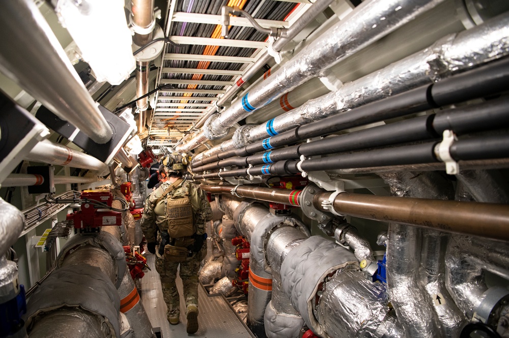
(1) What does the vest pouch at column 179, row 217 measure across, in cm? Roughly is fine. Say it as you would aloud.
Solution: Twenty-eight centimetres
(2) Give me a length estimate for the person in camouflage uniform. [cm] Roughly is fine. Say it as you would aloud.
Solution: One hundred ninety-two centimetres
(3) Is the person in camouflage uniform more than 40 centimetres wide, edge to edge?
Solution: Yes
